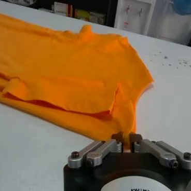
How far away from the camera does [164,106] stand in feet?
0.933

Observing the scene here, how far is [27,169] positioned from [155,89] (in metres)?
0.249

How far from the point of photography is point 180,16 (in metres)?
1.608

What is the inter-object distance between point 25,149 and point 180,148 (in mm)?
194

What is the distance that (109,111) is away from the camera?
0.841 ft

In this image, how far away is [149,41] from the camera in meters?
0.540

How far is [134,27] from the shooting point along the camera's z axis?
1473mm

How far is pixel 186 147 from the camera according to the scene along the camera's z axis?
220 millimetres

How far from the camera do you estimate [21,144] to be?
21.0 centimetres

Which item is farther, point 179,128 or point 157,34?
point 157,34

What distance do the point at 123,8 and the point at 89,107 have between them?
4.483 feet

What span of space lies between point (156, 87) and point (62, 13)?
175.8 centimetres

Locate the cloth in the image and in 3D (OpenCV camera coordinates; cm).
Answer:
(53, 67), at (-8.1, -5.5, 35.1)

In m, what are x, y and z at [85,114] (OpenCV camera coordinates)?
(-0.014, 0.029, 0.258)

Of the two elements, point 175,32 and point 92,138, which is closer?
point 92,138

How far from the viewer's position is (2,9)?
23.64 inches

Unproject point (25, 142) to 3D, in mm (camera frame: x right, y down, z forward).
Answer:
(-81, 55, 212)
